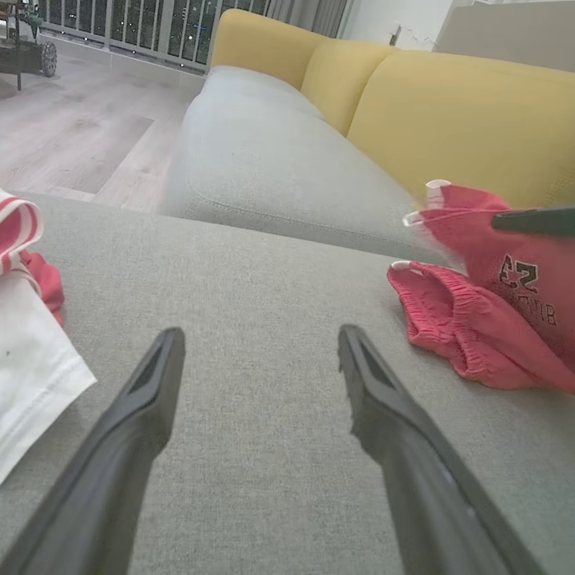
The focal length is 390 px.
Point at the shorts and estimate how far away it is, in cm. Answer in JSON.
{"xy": [514, 335], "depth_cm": 29.2}
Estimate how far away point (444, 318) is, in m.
0.32
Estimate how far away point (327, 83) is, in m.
2.02
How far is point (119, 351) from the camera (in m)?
0.25
